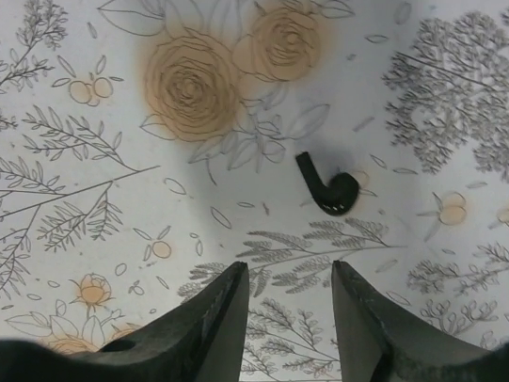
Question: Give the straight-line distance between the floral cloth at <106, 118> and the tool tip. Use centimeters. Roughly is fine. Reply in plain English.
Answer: 10 centimeters in a straight line.

